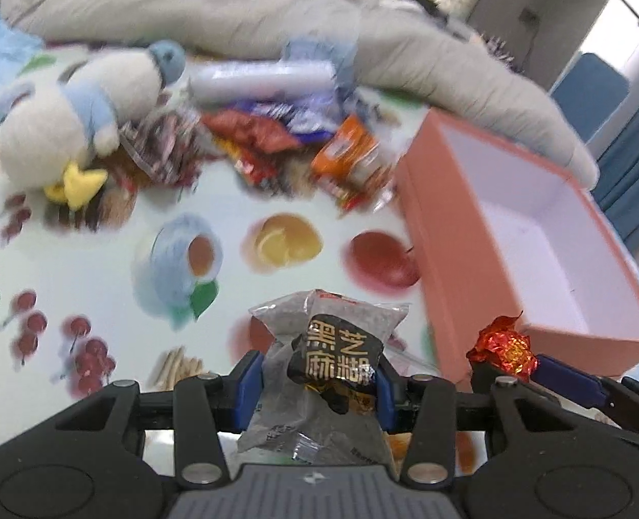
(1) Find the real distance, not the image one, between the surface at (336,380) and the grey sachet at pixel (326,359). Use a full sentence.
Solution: The 3D distance between the surface at (336,380) and the grey sachet at pixel (326,359) comes to 0.9 cm.
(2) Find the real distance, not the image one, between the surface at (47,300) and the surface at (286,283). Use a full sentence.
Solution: The 3D distance between the surface at (47,300) and the surface at (286,283) comes to 22.6 cm.
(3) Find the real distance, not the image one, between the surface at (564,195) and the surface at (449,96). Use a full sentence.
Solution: The 3D distance between the surface at (564,195) and the surface at (449,96) comes to 34.4 cm.
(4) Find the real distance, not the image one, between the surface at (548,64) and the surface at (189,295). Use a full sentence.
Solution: The 3D distance between the surface at (548,64) and the surface at (189,295) comes to 215.9 cm.
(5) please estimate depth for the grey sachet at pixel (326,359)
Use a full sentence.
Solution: The distance between the lens and the grey sachet at pixel (326,359) is 12.9 cm.
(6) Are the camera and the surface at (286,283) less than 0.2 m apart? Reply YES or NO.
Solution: NO
